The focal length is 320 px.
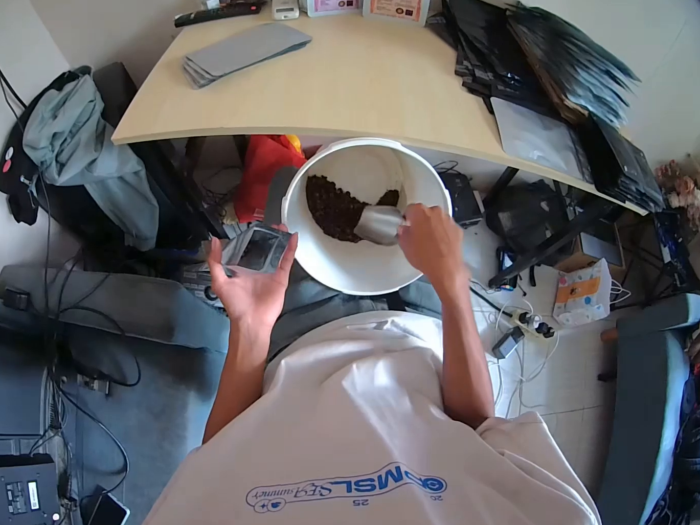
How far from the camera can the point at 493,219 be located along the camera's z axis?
1177 millimetres

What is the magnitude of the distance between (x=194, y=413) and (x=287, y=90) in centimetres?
61.1

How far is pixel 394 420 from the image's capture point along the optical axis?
310 mm

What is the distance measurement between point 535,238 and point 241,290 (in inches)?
43.68

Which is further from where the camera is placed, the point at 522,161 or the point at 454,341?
the point at 522,161

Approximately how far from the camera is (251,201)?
105.6cm

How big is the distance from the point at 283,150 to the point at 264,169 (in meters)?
0.09

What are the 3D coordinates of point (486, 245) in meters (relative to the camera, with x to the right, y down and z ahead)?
(0.549, -0.072, 1.180)

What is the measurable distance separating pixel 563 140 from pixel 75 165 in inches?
35.31

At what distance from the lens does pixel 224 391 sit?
0.36 meters

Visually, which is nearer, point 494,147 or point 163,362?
point 494,147

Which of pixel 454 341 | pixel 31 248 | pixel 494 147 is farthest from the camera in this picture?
pixel 31 248

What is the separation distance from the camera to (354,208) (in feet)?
2.15

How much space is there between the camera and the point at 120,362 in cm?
52.6

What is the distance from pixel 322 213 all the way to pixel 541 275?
1060mm

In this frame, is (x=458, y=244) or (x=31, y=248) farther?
(x=31, y=248)

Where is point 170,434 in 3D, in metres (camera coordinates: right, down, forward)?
(-0.355, 0.348, 0.489)

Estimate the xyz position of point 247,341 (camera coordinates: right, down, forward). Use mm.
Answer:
(-123, 95, 358)

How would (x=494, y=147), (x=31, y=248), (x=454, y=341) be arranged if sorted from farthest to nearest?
1. (x=31, y=248)
2. (x=494, y=147)
3. (x=454, y=341)

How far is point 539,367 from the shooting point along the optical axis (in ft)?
3.46

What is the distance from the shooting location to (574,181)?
1.338 ft

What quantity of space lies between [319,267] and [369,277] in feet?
0.28

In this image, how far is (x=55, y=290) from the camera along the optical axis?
43.7 cm
